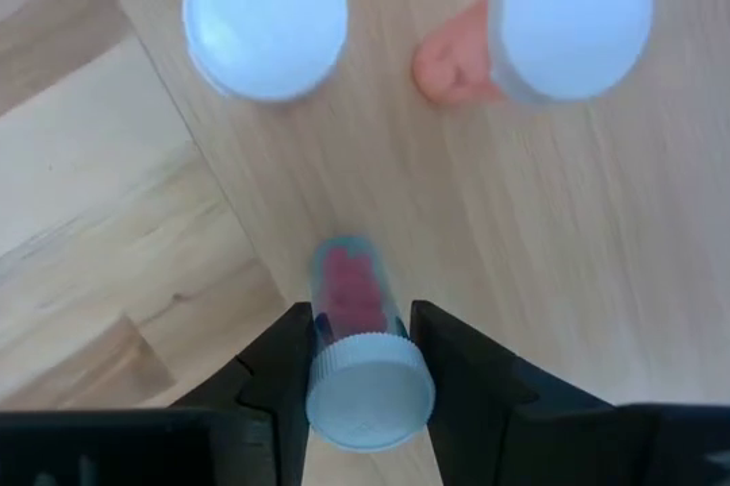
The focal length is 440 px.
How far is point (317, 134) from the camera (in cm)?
13.0
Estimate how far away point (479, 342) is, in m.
0.081
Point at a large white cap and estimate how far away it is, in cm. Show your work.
Position in the image: (565, 42)
Edges: (491, 51), (641, 51)
Apparent size = 641 − 491 = 150 px
Physical size ≈ 2.4 cm
Depth = focal length × physical size ÷ apparent size = 440 × 2.4 ÷ 150 = 7.0 cm
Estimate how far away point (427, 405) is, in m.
0.083
